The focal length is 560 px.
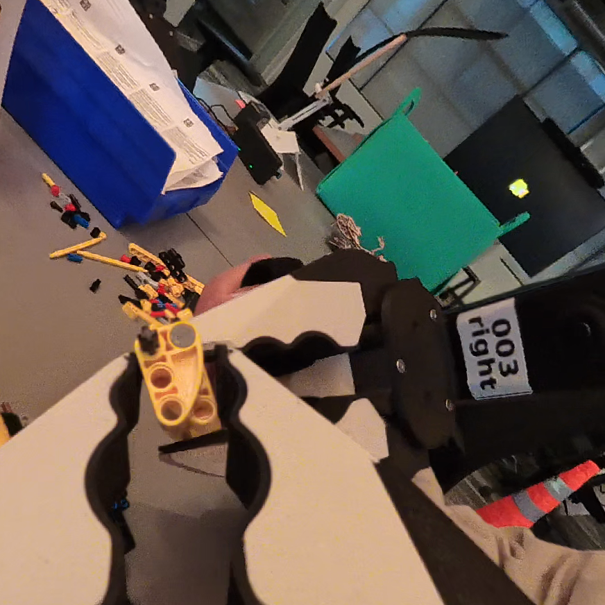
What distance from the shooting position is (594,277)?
22.2cm

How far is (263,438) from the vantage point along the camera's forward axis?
0.099 meters

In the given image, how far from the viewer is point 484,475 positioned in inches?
156.87

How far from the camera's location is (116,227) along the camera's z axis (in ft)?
1.864

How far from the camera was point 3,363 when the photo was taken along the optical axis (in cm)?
32.5

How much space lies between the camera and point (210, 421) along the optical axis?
131 mm

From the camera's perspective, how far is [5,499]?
0.075 metres

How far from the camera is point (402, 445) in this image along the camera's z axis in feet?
0.758

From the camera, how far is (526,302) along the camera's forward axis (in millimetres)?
243
